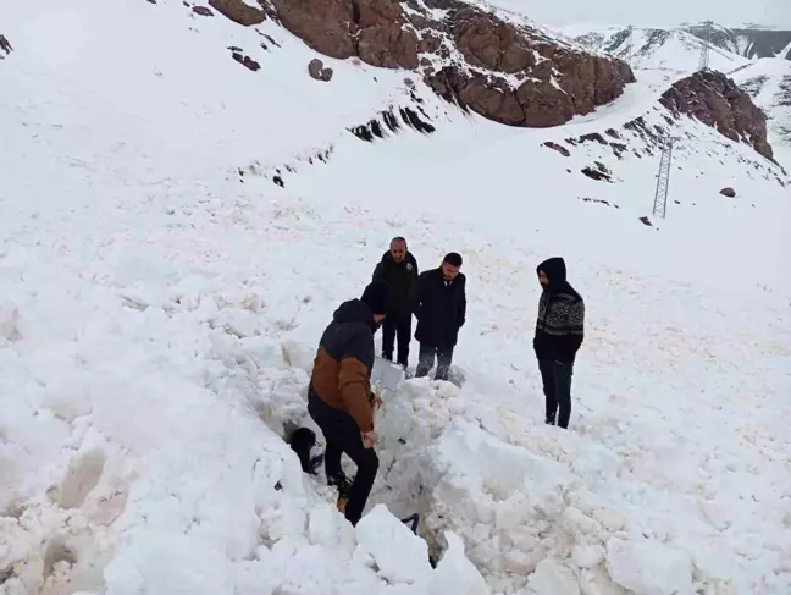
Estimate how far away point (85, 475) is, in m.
3.609
